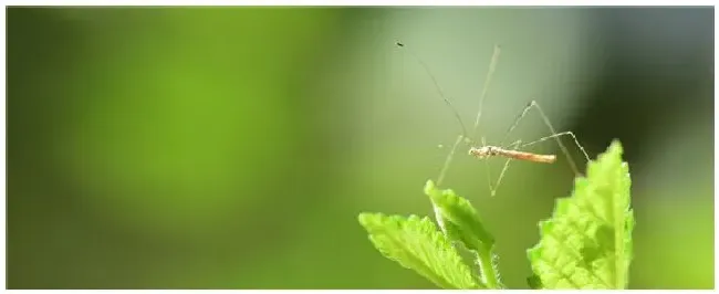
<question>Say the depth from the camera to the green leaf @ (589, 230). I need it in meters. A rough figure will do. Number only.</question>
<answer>0.16</answer>
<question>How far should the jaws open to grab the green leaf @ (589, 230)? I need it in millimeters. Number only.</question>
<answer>10</answer>
